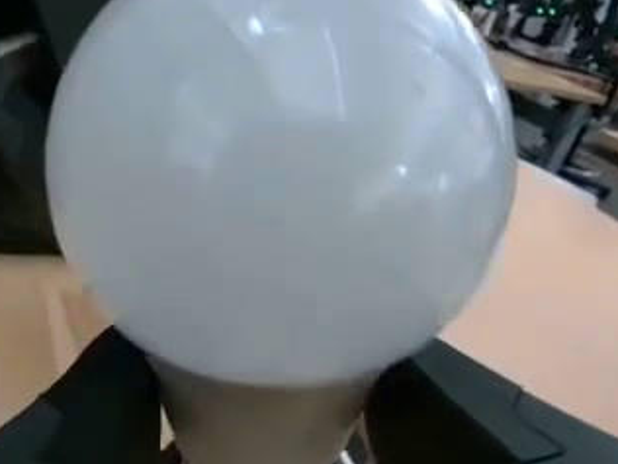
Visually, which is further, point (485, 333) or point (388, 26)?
point (485, 333)

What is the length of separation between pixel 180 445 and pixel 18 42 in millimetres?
113

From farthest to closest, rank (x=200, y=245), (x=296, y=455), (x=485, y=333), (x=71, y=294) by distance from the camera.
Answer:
(x=485, y=333) > (x=71, y=294) > (x=296, y=455) > (x=200, y=245)

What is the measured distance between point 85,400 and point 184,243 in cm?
2.1

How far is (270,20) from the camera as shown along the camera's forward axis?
0.068 m

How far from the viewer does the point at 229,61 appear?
67 mm

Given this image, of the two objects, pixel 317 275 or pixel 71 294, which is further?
pixel 71 294

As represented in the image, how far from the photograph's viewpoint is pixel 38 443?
6.0cm

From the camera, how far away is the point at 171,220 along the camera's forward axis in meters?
0.068

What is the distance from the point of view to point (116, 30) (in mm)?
70

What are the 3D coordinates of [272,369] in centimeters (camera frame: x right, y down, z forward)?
(-0.4, 1.6, 7.4)

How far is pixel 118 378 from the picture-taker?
76 millimetres

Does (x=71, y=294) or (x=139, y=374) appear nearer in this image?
(x=139, y=374)

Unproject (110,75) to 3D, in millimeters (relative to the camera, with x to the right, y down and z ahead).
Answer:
(-22, -18, 69)

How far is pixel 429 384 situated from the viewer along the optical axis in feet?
0.271

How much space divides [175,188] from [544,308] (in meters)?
0.741

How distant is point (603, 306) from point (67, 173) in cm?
82.2

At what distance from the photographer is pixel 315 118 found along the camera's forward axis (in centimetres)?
6.7

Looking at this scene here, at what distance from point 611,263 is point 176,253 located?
0.981 m

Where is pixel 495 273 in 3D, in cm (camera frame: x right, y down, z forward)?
(21.9, 4.9, 79.3)

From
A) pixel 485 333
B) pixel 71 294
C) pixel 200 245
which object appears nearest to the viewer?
pixel 200 245

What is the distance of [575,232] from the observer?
102.2 cm
